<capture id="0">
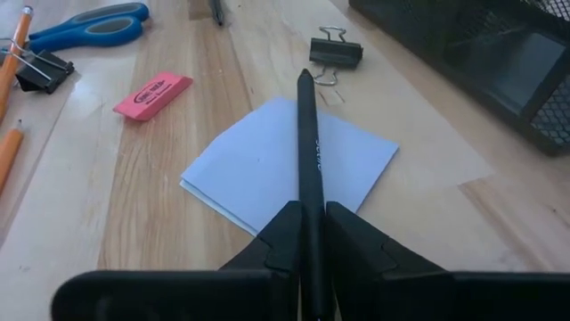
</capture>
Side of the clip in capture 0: left.
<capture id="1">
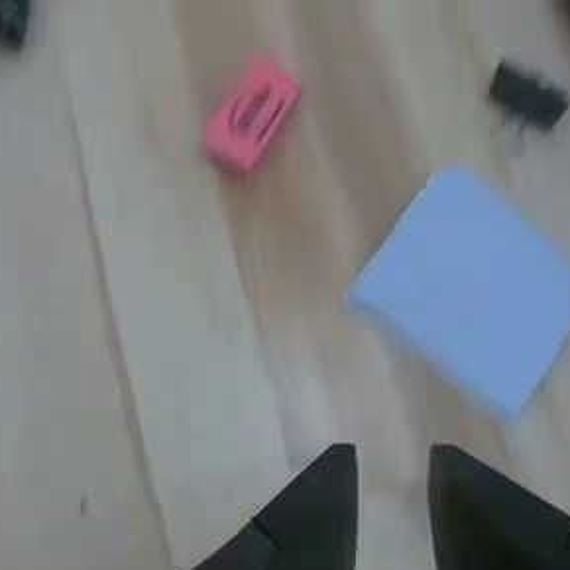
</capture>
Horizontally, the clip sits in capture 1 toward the right.
